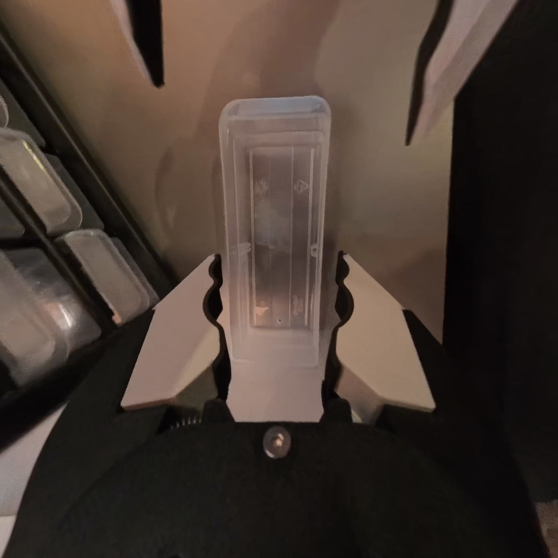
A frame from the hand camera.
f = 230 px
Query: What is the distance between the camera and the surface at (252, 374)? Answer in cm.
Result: 20 centimetres
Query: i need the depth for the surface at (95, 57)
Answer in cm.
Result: 15 centimetres
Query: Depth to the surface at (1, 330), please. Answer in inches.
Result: 3 inches
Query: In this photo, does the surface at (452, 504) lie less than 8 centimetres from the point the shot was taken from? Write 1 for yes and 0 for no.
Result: 1
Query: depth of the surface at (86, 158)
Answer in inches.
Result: 6 inches
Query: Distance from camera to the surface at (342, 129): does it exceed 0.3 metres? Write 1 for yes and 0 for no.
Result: 0
